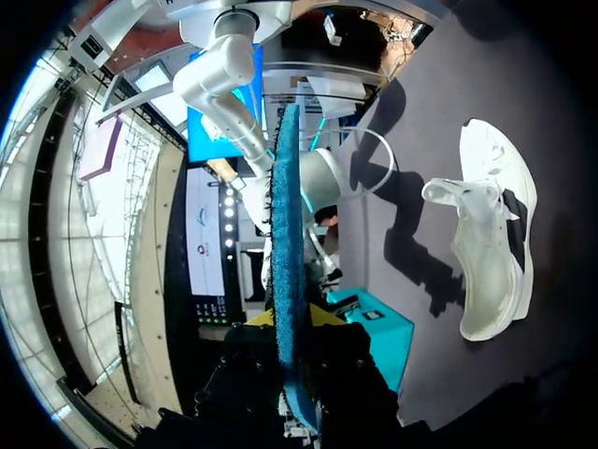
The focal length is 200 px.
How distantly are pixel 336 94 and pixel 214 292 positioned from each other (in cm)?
632.7

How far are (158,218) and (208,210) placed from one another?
177.2 cm

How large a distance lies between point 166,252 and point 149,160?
2.799 m

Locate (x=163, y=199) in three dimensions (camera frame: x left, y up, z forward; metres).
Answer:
(3.894, 0.865, 4.809)

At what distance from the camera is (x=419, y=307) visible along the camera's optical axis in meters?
0.376

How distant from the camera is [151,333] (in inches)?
156.47

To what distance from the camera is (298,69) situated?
1381mm

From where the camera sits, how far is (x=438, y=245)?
0.324 meters

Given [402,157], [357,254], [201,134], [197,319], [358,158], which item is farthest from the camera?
[197,319]

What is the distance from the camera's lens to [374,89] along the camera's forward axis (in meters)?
1.631

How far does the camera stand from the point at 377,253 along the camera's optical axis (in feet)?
1.997

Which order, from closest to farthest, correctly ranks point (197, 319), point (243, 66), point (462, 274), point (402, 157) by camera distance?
point (462, 274), point (243, 66), point (402, 157), point (197, 319)

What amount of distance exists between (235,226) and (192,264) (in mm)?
1976

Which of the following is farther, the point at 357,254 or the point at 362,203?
the point at 357,254

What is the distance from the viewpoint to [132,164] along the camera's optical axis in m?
3.726

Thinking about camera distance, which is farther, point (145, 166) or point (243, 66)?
point (145, 166)

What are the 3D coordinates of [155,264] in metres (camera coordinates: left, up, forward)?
(3.974, -0.983, 4.470)

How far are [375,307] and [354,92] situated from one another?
1940mm

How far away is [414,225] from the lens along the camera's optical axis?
408 millimetres

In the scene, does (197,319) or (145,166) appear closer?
(145,166)

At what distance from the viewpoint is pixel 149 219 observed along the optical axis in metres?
4.522

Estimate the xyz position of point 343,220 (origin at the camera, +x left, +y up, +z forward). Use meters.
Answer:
(-0.227, 0.044, 0.948)

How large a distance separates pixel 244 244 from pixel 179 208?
8.219ft
